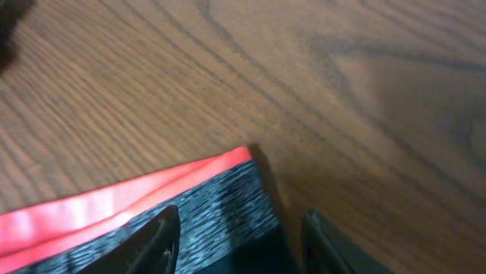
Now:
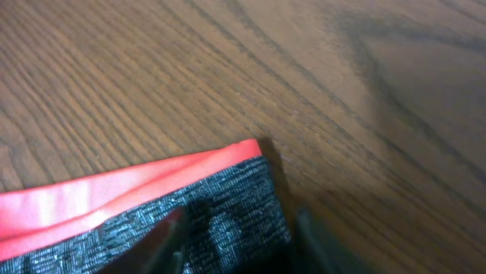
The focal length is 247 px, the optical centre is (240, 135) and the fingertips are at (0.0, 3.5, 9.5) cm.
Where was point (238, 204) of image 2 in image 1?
[235, 199]
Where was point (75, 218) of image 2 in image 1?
[105, 220]
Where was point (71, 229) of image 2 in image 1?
[102, 228]
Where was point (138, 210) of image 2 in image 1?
[155, 209]
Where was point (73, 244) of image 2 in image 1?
[105, 240]
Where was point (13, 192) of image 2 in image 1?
[50, 202]
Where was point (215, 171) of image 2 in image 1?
[214, 174]
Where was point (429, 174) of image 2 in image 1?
[386, 166]
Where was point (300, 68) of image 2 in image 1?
[281, 84]
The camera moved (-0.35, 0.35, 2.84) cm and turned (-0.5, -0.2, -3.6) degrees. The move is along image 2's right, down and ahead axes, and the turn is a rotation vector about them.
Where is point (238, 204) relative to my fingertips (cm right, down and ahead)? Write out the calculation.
Match in image 1: (235, 199)
Lens distortion: small
With the camera's turn undone = (235, 199) rotated by (0.5, 0.2, 3.6) degrees = (232, 196)
Disparity in y = 196 − 204 = -8 px, too small to triangulate
Depth by eye ≈ 10.3 cm
Right of the camera = (x − centre x) × depth ÷ focal length = (238 − 240) × 10.3 ÷ 247 = -0.1 cm
Down from the camera = (y − centre y) × depth ÷ focal length = (204 − 135) × 10.3 ÷ 247 = 2.9 cm
From the fingertips = (right, down, depth) − fingertips = (-0.1, 2.9, 10.3) − (0.0, 3.5, 9.5) = (-0.1, -0.6, 0.8) cm
Between the fingers? maybe
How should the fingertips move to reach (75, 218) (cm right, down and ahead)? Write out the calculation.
Match in image 1: (105, 220)
Lens distortion: small
With the camera's turn undone = (105, 220) rotated by (0.5, 0.2, 3.6) degrees = (102, 209)
Disparity in x = 102 − 75 = 27 px
Pixels from centre = 102 − 240 = -138 px
Depth = (focal length × move right − pixels from centre × move ahead) ÷ disparity = (247 × (-0.35) − (-138) × 2.84) ÷ 27 = (-86.45 − (-391.92)) ÷ 27 = 305.47 ÷ 27 = 11.3 cm
Right of the camera = (x − centre x) × depth ÷ focal length = (75 − 240) × 11.3 ÷ 247 = -7.5 cm
Down from the camera = (y − centre y) × depth ÷ focal length = (218 − 135) × 11.3 ÷ 247 = 3.8 cm
From the fingertips = (right, down, depth) − fingertips = (-7.5, 3.8, 11.3) − (0.0, 3.5, 9.5) = (-7.5, 0.3, 1.8) cm
Between the fingers? no
